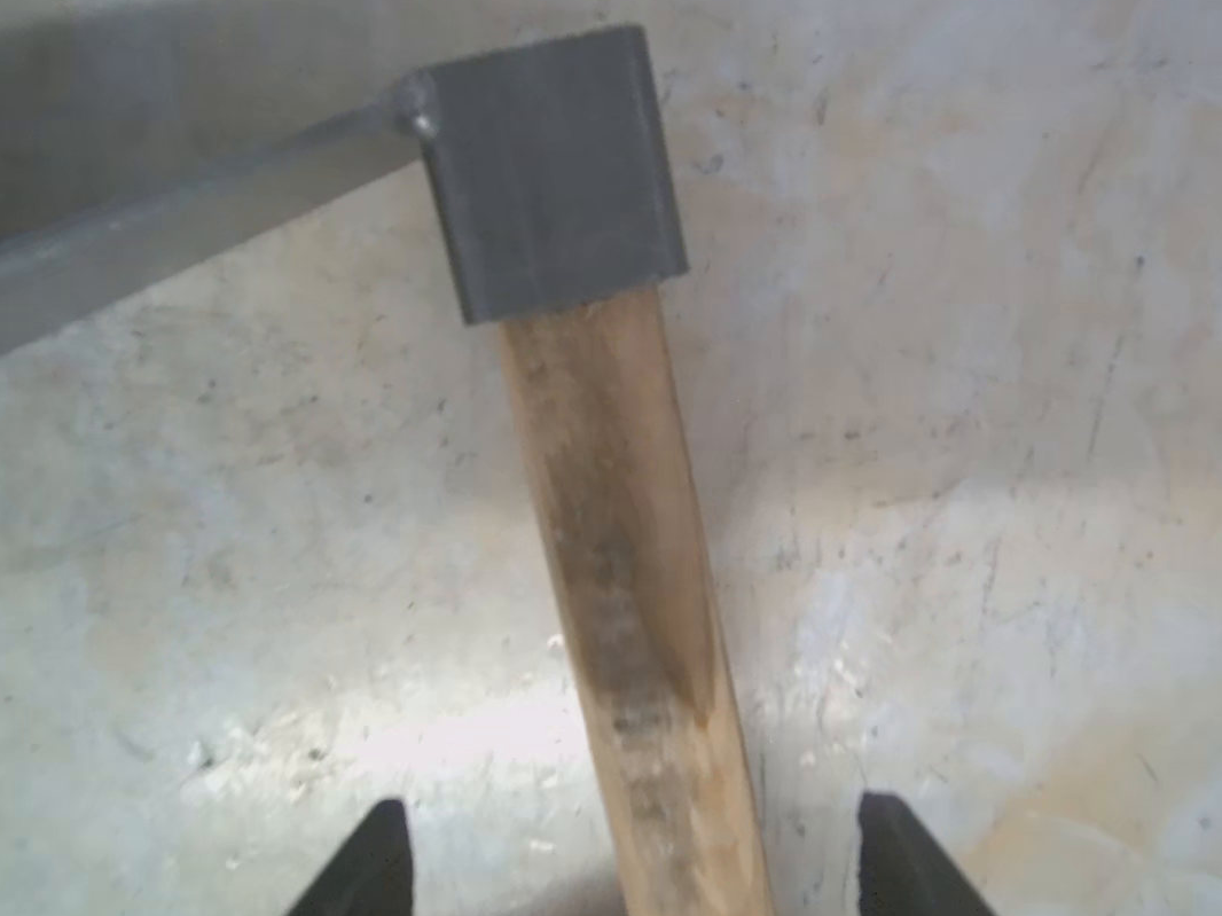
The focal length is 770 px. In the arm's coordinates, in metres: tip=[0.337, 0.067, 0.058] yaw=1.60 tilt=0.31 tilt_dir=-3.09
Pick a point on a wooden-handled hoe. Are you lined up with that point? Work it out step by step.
Wooden-handled hoe: at (603, 478)
Where the gripper would land: (648, 721)
Error right in the picture ≈ -0.006 m
Error up in the picture ≈ 0.034 m
Picture right, in the arm's axes = (cos(yaw), sin(yaw)) = (cos(1.60), sin(1.60)) = (-0.029, 1.000)
Picture up, in the arm's axes = (-sin(yaw), cos(yaw)) = (-1.000, -0.029)
Move = error right * picture right + error up * picture up = -0.006 * (-0.029, 1.000) + 0.034 * (-1.000, -0.029) = (-0.034, -0.007) m
Target = tip + move = (0.337, 0.067) + (-0.034, -0.007) = (0.303, 0.060) m
Length of the move = sqrt((-0.034)^2 + (-0.007)^2) = 0.035 m
Lined up (within 0.02 m)? 0.035 >= 0.02, so no
